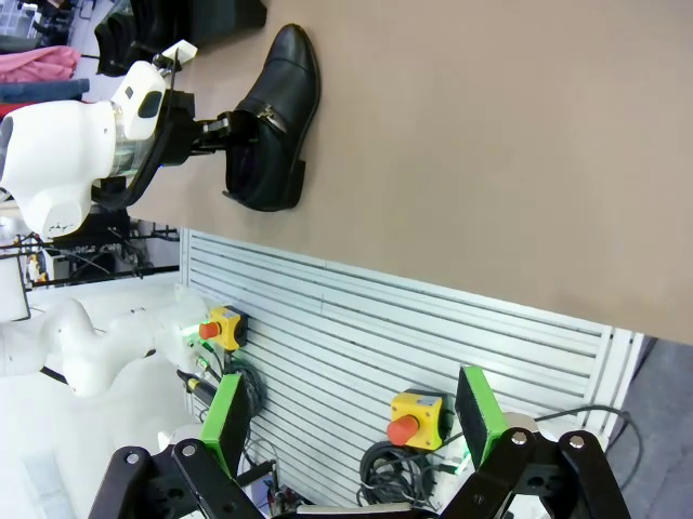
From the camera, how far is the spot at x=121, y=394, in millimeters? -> About 954 mm from the camera.
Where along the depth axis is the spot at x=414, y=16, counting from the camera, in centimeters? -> About 40.4 cm.
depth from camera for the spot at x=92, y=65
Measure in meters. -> That's 3.366 m.
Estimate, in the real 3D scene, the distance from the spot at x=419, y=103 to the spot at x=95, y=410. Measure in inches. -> About 41.8 in apart.
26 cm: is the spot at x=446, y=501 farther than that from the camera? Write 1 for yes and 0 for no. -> 1
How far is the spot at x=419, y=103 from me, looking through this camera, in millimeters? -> 419 mm from the camera.
